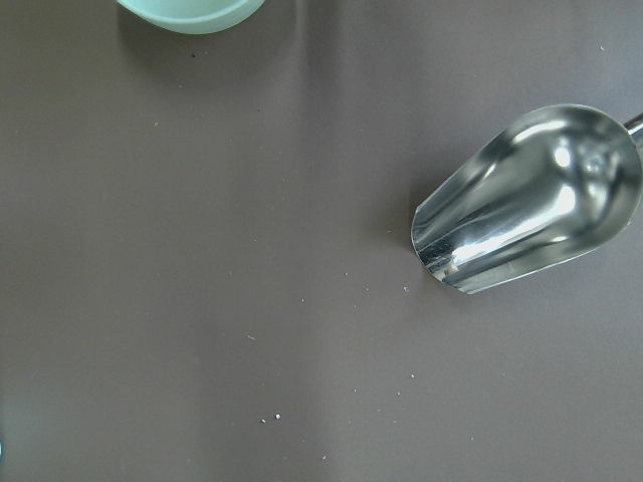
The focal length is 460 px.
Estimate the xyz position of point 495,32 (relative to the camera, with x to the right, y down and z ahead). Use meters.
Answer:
(0.127, -0.152, 0.340)

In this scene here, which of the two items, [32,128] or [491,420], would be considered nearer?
[491,420]

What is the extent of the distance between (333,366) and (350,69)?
0.219 meters

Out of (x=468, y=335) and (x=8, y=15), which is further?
(x=8, y=15)

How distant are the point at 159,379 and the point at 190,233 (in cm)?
11.0

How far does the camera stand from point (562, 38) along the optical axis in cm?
33.8

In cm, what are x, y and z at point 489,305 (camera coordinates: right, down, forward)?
(12.0, 4.8, 33.5)

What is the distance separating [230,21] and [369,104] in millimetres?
112

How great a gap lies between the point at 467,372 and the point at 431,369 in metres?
0.026

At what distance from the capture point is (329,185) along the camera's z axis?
34.3cm

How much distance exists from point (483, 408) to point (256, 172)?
238 mm

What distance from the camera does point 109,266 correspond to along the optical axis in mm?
349

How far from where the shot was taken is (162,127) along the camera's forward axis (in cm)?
35.0

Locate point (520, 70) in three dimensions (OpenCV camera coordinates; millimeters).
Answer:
(144, -123, 338)

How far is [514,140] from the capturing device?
30.6 centimetres

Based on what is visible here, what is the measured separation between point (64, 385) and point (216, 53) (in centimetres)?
27.4

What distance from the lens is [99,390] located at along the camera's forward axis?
0.346 m

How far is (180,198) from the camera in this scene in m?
0.348

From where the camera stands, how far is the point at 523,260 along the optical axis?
1.040ft

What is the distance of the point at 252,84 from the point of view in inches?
13.68
